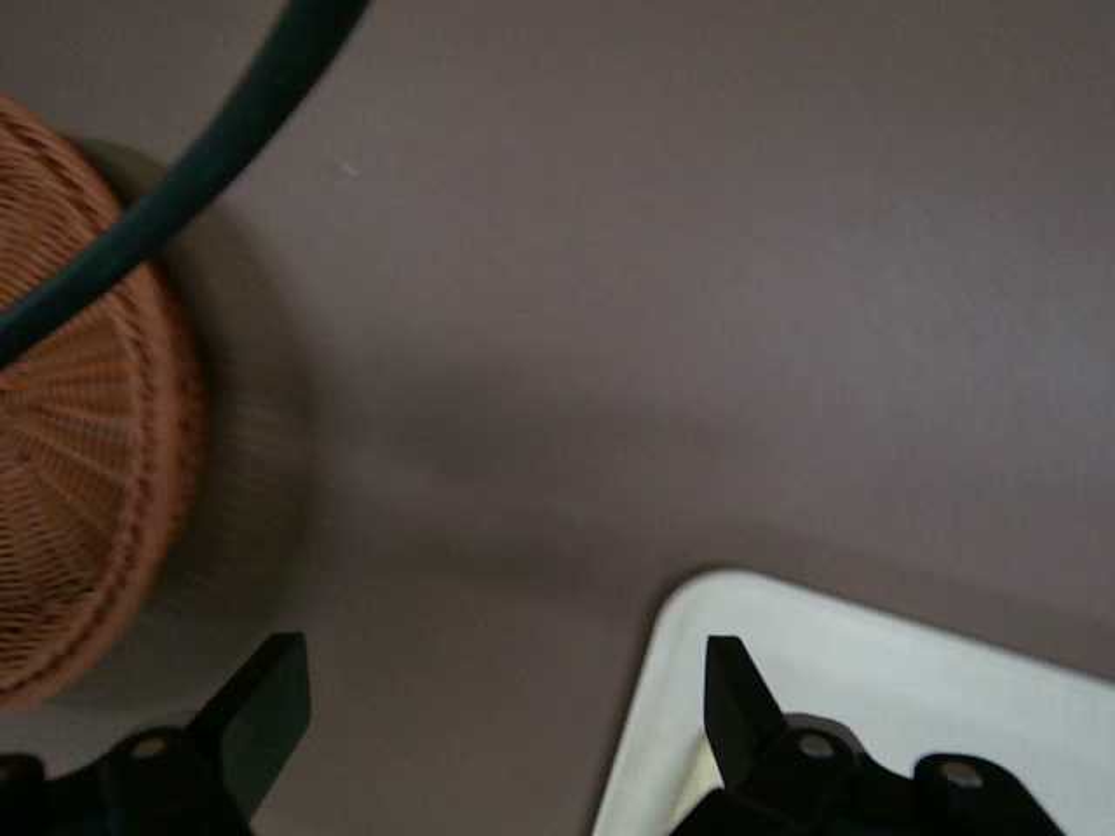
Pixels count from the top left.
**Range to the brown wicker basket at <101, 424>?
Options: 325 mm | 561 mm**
325 mm

